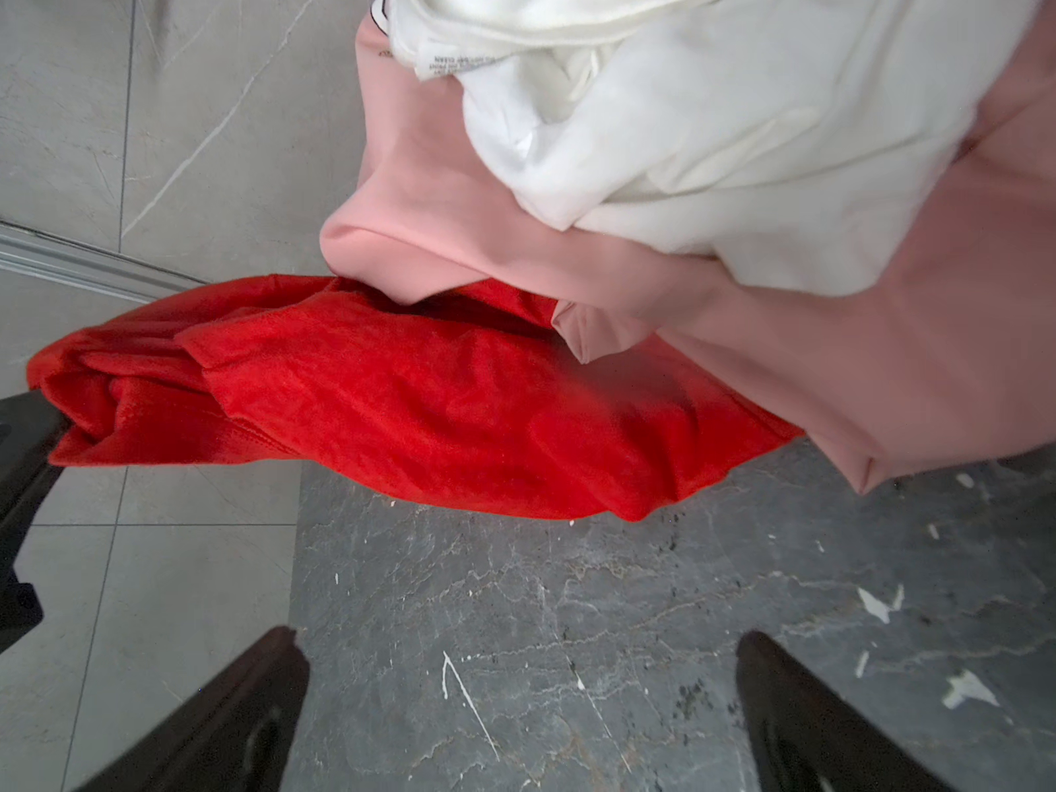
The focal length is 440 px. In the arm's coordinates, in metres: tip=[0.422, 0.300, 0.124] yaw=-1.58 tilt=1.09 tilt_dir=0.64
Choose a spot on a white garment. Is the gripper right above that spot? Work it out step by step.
White garment: at (759, 136)
Where the gripper would land: (740, 606)
Gap right in the picture ~ 0.058 m
Gap up in the picture ~ 0.099 m
Picture right, in the arm's axes = (cos(yaw), sin(yaw)) = (cos(-1.58), sin(-1.58)) = (-0.009, -1.000)
Picture up, in the arm's axes = (-sin(yaw), cos(yaw)) = (1.000, -0.009)
Move = gap right * picture right + gap up * picture up = 0.058 * (-0.009, -1.000) + 0.099 * (1.000, -0.009) = (0.098, -0.059) m
New position = tip + move = (0.422, 0.300) + (0.098, -0.059) = (0.520, 0.241) m
Length of the move = sqrt(0.098**2 + (-0.059)**2) = 0.114 m
Lined up (within 0.02 m)? 0.114 >= 0.02, so no
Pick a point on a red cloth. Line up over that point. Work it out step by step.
Red cloth: at (442, 400)
Where the gripper would land: (740, 606)
Gap right in the picture ~ -0.060 m
Gap up in the picture ~ 0.069 m
Picture right, in the arm's axes = (cos(yaw), sin(yaw)) = (cos(-1.58), sin(-1.58)) = (-0.009, -1.000)
Picture up, in the arm's axes = (-sin(yaw), cos(yaw)) = (1.000, -0.009)
Move = gap right * picture right + gap up * picture up = -0.060 * (-0.009, -1.000) + 0.069 * (1.000, -0.009) = (0.070, 0.059) m
New position = tip + move = (0.422, 0.300) + (0.070, 0.059) = (0.492, 0.359) m
Length of the move = sqrt(0.070**2 + 0.059**2) = 0.092 m
Lined up before moving (within 0.02 m)? 0.092 >= 0.02, so no
